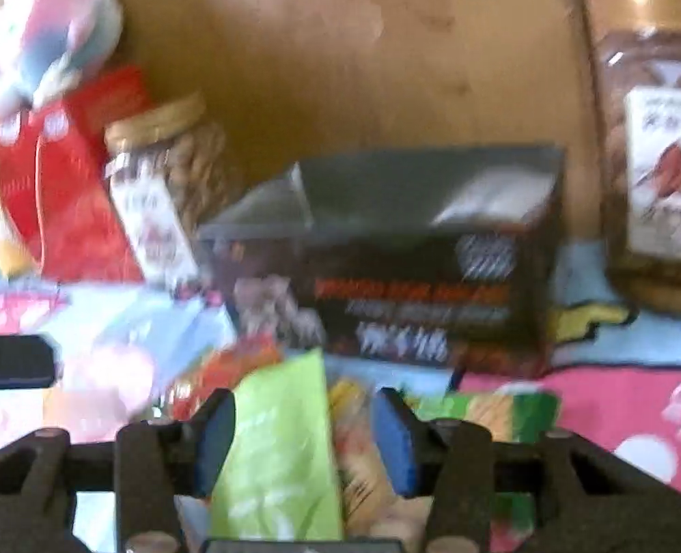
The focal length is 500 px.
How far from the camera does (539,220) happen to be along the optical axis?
0.204 m

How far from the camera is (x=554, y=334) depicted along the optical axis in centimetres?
24.5

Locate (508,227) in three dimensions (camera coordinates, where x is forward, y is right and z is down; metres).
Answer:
(0.204, 0.070, -0.020)

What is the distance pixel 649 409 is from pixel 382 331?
0.141 m

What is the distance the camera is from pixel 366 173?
33.8 centimetres

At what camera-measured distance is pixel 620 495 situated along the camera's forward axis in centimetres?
6.7

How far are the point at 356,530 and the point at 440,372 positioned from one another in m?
0.114

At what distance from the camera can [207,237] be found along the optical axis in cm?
29.3

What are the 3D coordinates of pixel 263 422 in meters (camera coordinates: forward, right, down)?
(0.207, -0.032, 0.062)

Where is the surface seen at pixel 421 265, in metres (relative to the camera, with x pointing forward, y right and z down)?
(0.233, 0.037, -0.005)

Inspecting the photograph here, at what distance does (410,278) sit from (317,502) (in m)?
0.113

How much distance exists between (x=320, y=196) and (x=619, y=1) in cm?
22.6

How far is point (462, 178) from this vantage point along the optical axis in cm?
29.2

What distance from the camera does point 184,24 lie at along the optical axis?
43.0 cm

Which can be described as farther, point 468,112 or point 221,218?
point 468,112

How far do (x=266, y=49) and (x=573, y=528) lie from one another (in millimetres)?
439

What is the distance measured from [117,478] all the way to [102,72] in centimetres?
48.1

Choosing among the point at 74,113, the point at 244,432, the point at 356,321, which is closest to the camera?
the point at 244,432

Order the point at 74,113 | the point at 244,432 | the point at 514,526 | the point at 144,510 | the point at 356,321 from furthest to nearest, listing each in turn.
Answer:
1. the point at 74,113
2. the point at 356,321
3. the point at 244,432
4. the point at 514,526
5. the point at 144,510

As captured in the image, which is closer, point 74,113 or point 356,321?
point 356,321

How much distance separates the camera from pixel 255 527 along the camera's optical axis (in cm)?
17.5

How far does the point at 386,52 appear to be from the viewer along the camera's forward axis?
377 mm

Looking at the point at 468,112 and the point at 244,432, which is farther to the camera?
the point at 468,112
